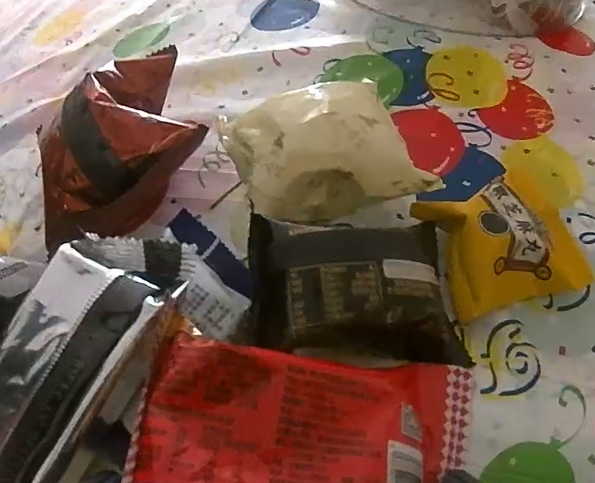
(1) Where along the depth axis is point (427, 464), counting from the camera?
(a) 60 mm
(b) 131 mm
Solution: (b) 131 mm
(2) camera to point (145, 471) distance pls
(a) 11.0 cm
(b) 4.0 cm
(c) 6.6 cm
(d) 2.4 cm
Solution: (a) 11.0 cm
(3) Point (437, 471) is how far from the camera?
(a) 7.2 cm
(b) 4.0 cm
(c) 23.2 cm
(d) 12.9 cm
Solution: (d) 12.9 cm
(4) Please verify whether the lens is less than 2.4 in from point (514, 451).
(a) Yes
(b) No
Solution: (b) No
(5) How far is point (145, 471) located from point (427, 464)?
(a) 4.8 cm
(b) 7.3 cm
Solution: (b) 7.3 cm
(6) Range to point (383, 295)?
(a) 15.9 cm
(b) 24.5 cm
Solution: (a) 15.9 cm
